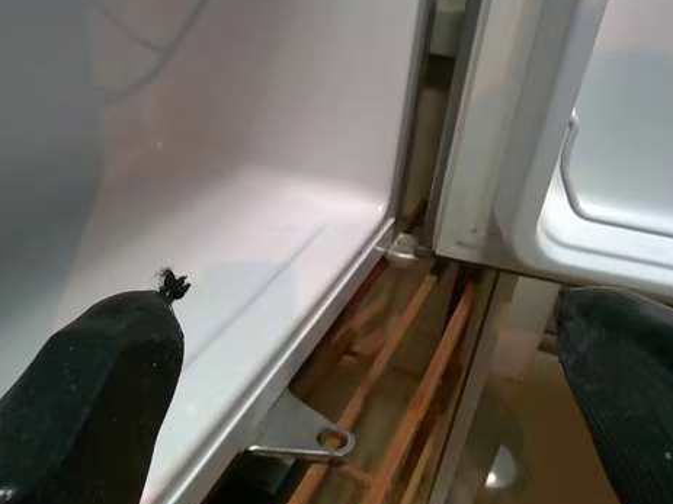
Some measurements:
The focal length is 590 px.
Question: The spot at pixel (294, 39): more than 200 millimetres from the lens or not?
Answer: yes

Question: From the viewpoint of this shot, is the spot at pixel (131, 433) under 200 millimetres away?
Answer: yes

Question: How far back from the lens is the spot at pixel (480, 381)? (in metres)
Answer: 0.698 metres

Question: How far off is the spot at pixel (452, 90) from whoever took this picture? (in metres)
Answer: 0.365 metres

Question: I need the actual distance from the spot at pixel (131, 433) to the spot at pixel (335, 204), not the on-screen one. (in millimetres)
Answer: 352 millimetres

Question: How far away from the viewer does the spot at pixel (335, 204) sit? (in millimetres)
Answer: 423 millimetres

